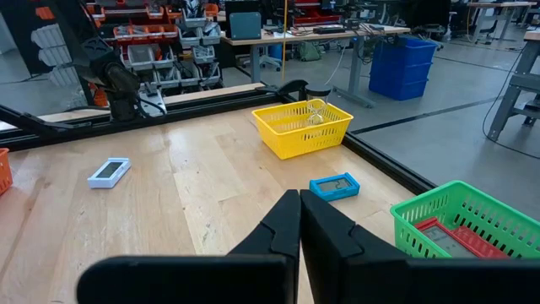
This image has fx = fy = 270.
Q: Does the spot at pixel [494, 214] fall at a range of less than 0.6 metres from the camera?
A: Yes.
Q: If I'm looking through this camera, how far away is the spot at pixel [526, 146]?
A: 1.98 metres.
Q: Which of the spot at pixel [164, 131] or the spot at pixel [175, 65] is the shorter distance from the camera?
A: The spot at pixel [164, 131].
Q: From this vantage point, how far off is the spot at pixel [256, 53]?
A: 2.38 metres.
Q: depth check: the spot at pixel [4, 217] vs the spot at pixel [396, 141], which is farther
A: The spot at pixel [396, 141].
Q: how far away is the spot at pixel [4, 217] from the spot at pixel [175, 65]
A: 1.82 metres.
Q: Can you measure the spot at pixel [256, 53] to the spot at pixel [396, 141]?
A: 1.38 metres.
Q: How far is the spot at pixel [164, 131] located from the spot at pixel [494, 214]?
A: 0.55 metres.
